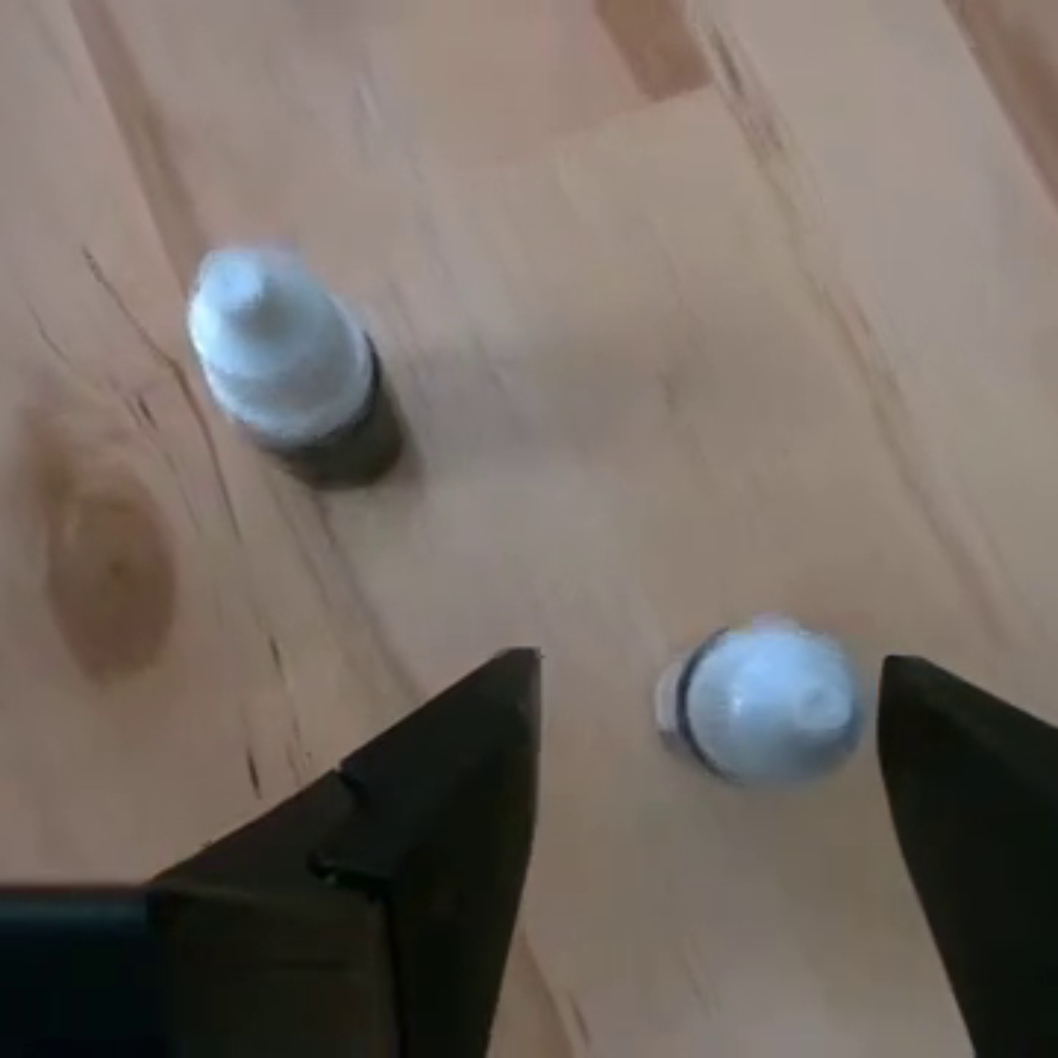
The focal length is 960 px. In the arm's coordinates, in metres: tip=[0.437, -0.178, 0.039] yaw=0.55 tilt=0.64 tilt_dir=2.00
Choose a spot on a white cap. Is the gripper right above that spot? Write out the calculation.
White cap: at (762, 718)
Where the gripper would land: (730, 703)
Gap right in the picture ~ 0.000 m
Gap up in the picture ~ -0.004 m
Picture right, in the arm's axes = (cos(yaw), sin(yaw)) = (cos(0.55), sin(0.55)) = (0.853, 0.523)
Picture up, in the arm's axes = (-sin(yaw), cos(yaw)) = (-0.523, 0.853)
Move = gap right * picture right + gap up * picture up = 0.000 * (0.853, 0.523) + (-0.004) * (-0.523, 0.853) = (0.002, -0.003) m
New position = tip + move = (0.437, -0.178) + (0.002, -0.003) = (0.439, -0.181) m
Length of the move = sqrt(0.002**2 + (-0.003)**2) = 0.004 m
Lined up (within 0.02 m)? 0.004 < 0.02, so yes
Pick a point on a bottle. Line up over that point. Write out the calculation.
Bottle: at (286, 351)
Where the gripper would land: (730, 703)
Gap right in the picture ~ -0.048 m
Gap up in the picture ~ 0.033 m
Picture right, in the arm's axes = (cos(yaw), sin(yaw)) = (cos(0.55), sin(0.55)) = (0.853, 0.523)
Picture up, in the arm's axes = (-sin(yaw), cos(yaw)) = (-0.523, 0.853)
Move = gap right * picture right + gap up * picture up = -0.048 * (0.853, 0.523) + 0.033 * (-0.523, 0.853) = (-0.058, 0.003) m
New position = tip + move = (0.437, -0.178) + (-0.058, 0.003) = (0.379, -0.175) m
Length of the move = sqrt((-0.058)**2 + 0.003**2) = 0.058 m
Lined up before moving (within 0.02 m)? 0.058 >= 0.02, so no
